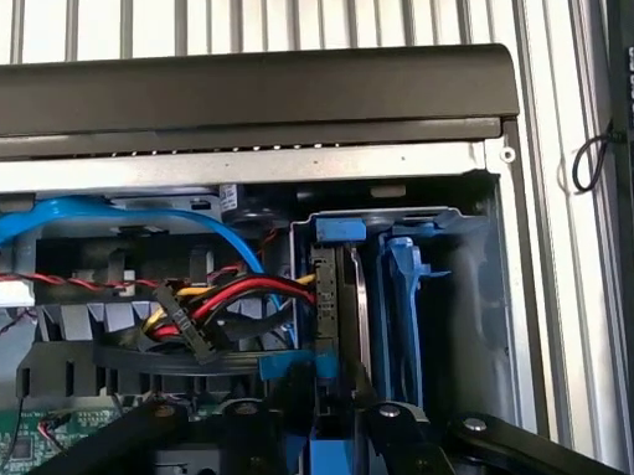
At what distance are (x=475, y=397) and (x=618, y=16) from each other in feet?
0.973

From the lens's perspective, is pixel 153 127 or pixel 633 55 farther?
pixel 633 55

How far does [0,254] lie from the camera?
0.202 metres

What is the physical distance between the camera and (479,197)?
172 mm

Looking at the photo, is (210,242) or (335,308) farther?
(210,242)

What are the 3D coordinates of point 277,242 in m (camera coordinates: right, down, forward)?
(-0.018, 0.002, 0.218)

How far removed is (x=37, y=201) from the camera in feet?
0.527

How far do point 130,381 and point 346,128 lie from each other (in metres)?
0.152

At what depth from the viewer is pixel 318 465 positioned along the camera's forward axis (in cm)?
15.9

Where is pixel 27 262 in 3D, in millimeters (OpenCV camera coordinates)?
(-134, 11, 217)

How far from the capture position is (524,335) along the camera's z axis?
0.509 feet

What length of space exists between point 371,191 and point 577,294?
0.237 meters

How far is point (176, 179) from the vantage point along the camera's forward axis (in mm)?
156

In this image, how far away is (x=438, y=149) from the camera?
0.530 feet

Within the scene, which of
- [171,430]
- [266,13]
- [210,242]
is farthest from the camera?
[266,13]

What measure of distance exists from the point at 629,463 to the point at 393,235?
25.5 centimetres

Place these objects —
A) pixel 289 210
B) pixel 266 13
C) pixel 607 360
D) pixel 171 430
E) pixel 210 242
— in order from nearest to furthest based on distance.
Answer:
pixel 171 430 < pixel 289 210 < pixel 210 242 < pixel 607 360 < pixel 266 13

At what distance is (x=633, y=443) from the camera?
1.030 ft

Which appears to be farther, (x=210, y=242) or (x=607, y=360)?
(x=607, y=360)

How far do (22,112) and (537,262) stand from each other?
1.026 ft

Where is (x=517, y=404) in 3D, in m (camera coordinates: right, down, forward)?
(0.064, 0.053, 0.158)

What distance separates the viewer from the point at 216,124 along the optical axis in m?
0.158

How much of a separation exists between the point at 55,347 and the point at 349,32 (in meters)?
0.285
